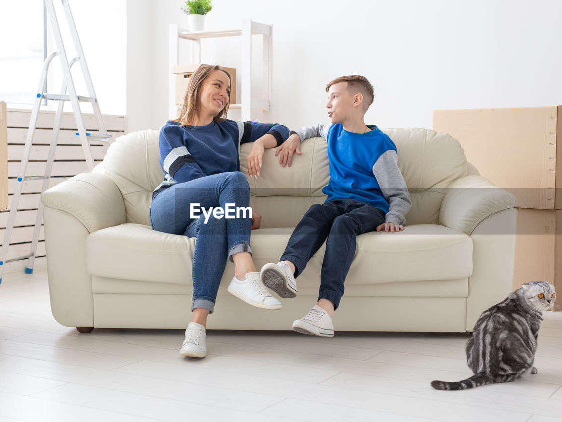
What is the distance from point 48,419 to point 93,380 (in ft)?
0.96

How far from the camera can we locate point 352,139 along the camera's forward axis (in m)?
2.54

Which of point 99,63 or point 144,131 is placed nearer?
point 144,131

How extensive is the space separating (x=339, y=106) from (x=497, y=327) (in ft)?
3.70

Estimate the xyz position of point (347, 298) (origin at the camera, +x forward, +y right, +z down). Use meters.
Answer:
(2.25, 0.23, 0.31)

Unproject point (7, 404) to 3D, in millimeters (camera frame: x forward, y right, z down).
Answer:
(1615, -699, 495)

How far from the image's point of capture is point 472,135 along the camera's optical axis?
2.99 m

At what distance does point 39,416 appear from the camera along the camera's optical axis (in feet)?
5.06

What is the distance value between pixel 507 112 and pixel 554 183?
0.38 m

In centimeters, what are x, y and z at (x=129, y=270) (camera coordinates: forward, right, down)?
(221, -53, 21)

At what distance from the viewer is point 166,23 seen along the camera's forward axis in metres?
4.54

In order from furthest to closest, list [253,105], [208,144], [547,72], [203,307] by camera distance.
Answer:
[253,105] > [547,72] > [208,144] > [203,307]

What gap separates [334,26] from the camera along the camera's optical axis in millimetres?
3920

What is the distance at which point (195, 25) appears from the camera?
13.4 ft

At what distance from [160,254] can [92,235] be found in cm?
27

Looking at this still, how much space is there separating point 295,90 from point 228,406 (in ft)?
9.11

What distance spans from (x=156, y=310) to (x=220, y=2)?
8.74ft

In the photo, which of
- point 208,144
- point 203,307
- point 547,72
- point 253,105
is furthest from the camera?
point 253,105

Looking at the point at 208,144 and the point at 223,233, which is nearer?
the point at 223,233

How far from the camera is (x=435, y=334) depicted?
92.8 inches

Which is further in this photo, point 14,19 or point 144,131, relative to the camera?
point 14,19

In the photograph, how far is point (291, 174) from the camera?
2712 mm

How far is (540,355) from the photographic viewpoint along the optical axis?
210cm
